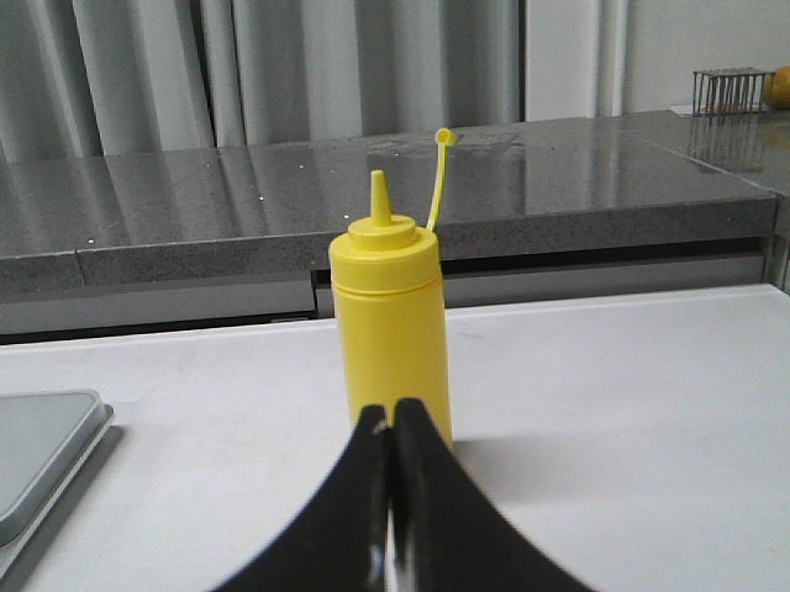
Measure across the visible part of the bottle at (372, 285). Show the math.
Actual size ~ 6.0 cm
Endpoints: (332, 285), (442, 287)
Size in the image = sqrt((442 - 332)**2 + (287 - 285)**2) = 110 px
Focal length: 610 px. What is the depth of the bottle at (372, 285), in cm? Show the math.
Depth = focal length * actual size / size in the image = 610 * 6.0 / 110 = 33.3 cm
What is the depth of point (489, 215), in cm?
60.7
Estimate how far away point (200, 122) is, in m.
1.166
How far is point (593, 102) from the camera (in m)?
1.135
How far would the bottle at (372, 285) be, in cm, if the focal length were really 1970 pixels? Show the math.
Depth = focal length * actual size / size in the image = 1970 * 6.0 / 110 = 107.5 cm
